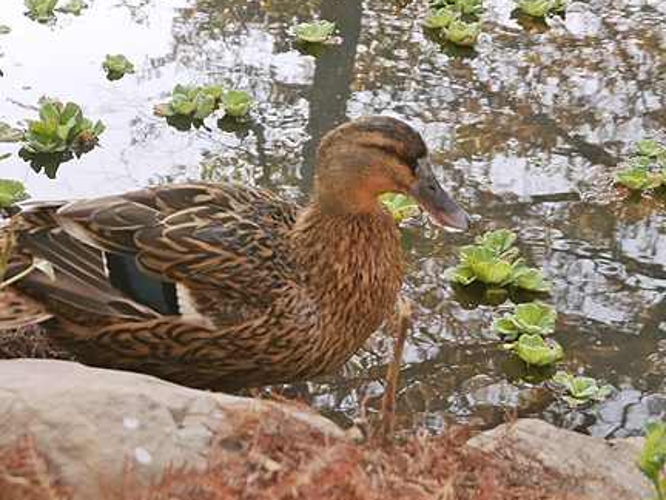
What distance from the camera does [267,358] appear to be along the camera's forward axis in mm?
4047

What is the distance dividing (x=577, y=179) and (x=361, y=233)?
5.19 feet

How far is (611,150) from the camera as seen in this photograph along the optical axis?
18.7 ft

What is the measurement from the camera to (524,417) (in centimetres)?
426

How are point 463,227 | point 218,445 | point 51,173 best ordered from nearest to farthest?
point 218,445, point 463,227, point 51,173

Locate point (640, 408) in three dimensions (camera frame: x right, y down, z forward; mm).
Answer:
(921, 472, 4417)

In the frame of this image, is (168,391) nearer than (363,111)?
Yes

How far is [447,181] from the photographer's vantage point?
5.37 m

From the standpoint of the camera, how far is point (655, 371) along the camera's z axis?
4.56 metres

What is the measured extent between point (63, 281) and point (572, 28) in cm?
342

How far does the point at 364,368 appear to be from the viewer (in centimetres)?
449

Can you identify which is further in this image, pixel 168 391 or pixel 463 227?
pixel 463 227

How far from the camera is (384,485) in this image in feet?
9.54

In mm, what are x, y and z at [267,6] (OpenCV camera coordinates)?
(-299, -1118, 6420)

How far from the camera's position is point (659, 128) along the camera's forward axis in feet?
19.3

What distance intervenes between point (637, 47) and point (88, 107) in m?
2.54

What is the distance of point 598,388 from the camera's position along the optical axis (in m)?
4.43

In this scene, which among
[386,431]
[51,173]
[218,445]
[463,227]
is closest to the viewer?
[218,445]

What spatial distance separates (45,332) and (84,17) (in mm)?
2395

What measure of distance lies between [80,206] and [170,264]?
13.3 inches

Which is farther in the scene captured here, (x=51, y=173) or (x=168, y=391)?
(x=51, y=173)

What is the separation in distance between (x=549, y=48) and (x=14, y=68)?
2.38m

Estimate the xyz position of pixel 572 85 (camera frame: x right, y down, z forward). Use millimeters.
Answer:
(1015, -703, 6094)
